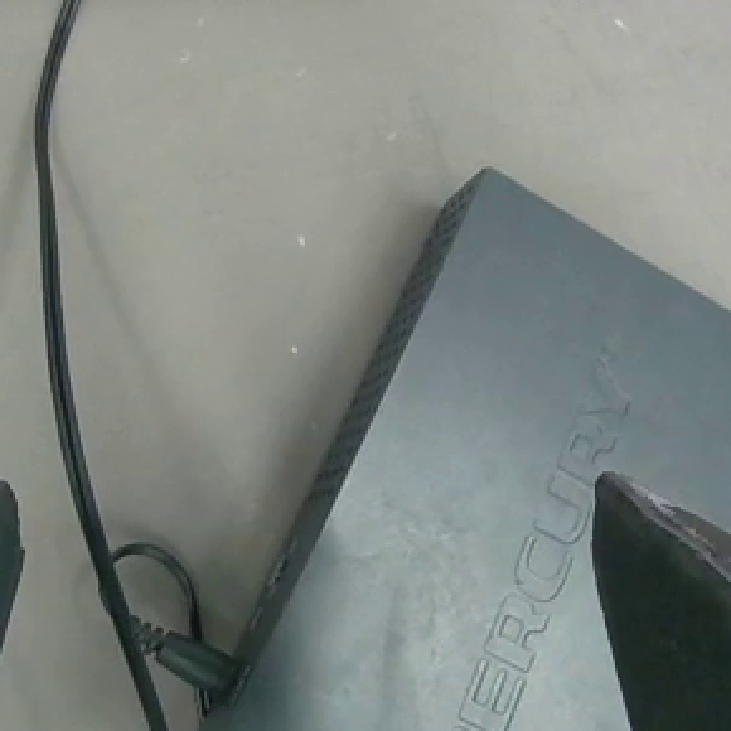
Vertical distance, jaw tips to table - 0.08 m
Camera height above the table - 0.22 m
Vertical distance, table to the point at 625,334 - 0.03 m
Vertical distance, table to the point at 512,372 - 0.03 m
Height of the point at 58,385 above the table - 0.00 m
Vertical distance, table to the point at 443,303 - 0.03 m
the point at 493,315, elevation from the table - 0.03 m
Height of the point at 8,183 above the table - 0.00 m
